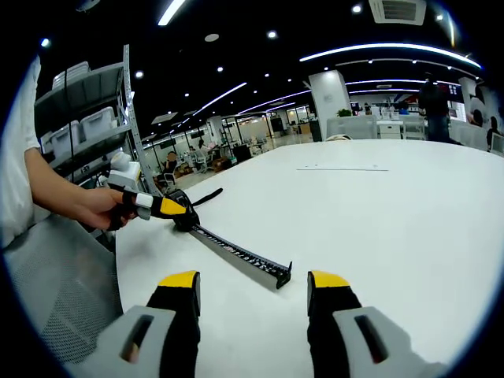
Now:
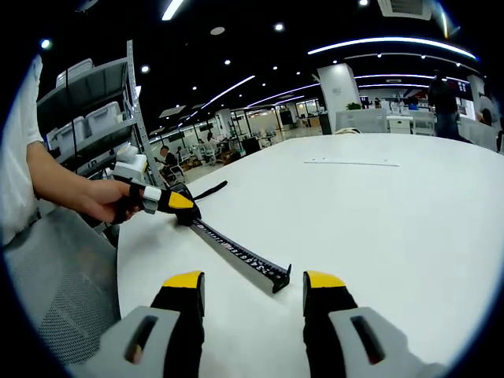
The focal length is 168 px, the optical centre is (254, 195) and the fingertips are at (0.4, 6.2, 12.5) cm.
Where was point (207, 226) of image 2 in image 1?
[207, 231]
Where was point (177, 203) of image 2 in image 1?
[169, 209]
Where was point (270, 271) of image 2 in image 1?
[272, 269]
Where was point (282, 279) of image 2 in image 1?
[284, 275]
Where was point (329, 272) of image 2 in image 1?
[333, 272]
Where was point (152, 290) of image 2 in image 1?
[149, 292]
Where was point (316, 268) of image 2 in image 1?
[320, 267]
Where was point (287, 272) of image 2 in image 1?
[288, 269]
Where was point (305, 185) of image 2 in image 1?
[299, 191]
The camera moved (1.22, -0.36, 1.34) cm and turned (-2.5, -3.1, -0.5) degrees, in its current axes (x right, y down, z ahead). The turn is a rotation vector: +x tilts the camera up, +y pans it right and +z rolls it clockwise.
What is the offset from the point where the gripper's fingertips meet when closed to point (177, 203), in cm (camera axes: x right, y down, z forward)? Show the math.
Same point in image 1: (169, 209)
Lens distortion: small
Corrected for the turn = (169, 209) rotated by (2.5, 3.1, 0.5) degrees = (180, 201)
Disparity in x = 180 − 177 = 3 px, too small to triangulate
Depth ≈ 30.4 cm
Right of the camera ≈ -15.1 cm
Down from the camera ≈ 1.7 cm
From the fingertips = (right, down, depth) − fingertips = (-15.1, 1.7, 30.4) − (0.4, 6.2, 12.5) = (-15.5, -4.5, 17.9) cm
Between the fingers? no
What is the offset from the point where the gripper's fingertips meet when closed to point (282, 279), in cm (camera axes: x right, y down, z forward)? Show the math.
Same point in image 1: (284, 275)
Lens distortion: small
Corrected for the turn = (284, 275) rotated by (2.5, 3.1, 0.5) degrees = (292, 267)
Disparity in y = 267 − 279 = -12 px
Pixels from centre = 267 − 195 = 72 px
Depth = (focal length × move down − pixels from centre × move ahead) ÷ disparity = (168 × (-0.36) − 72 × 1.34) ÷ (-12) = (-60.48 − 96.48) ÷ (-12) = -156.96 ÷ (-12) = 13.1 cm
Right of the camera ≈ 2.4 cm
Down from the camera ≈ 7.3 cm
From the fingertips = (right, down, depth) − fingertips = (2.4, 7.3, 13.1) − (0.4, 6.2, 12.5) = (2.0, 1.1, 0.6) cm
Between the fingers? maybe
